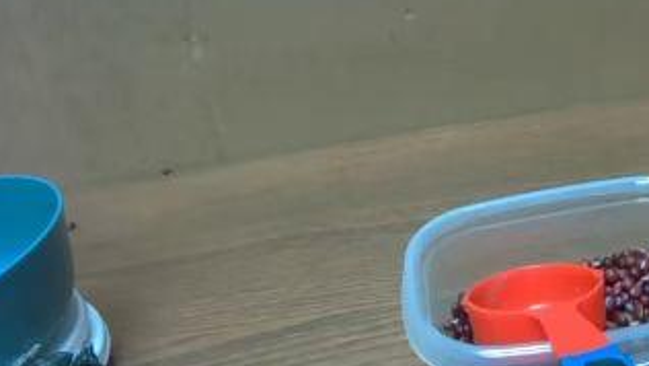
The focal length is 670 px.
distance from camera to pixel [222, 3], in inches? 23.2
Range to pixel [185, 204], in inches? 23.5
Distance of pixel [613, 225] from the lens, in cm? 33.7
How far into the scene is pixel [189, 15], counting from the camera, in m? 0.598
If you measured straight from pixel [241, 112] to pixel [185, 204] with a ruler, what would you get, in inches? 4.0
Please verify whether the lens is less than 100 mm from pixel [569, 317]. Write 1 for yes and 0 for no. 0
